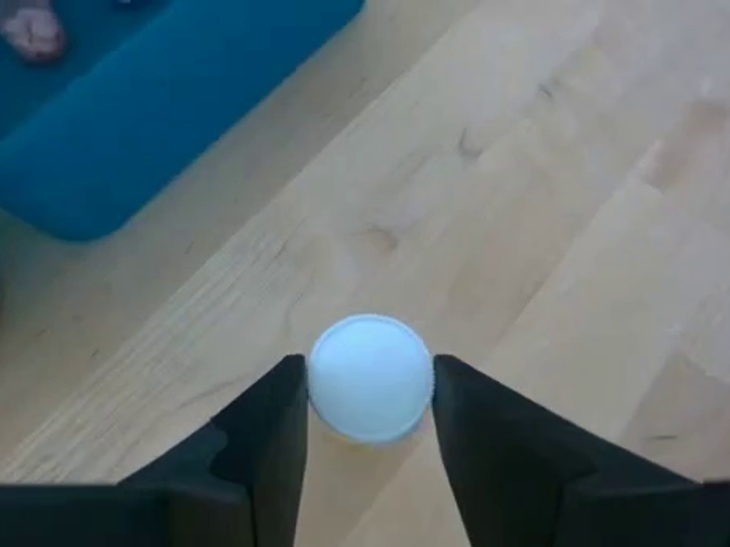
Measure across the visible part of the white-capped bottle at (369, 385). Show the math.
True size ~ 2.6 cm
Edges: (369, 314), (369, 444)
Size in pixels = 444 - 314 = 130 px
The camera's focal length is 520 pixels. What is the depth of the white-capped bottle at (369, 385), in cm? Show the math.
Depth = focal length * true size / size in pixels = 520 * 2.6 / 130 = 10.4 cm
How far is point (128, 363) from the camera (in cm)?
17.0
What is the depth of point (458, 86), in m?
0.207
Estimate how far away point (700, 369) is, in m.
0.168
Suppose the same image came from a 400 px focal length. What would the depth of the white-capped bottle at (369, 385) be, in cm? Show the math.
Depth = focal length * true size / size in pixels = 400 * 2.6 / 130 = 8.0 cm
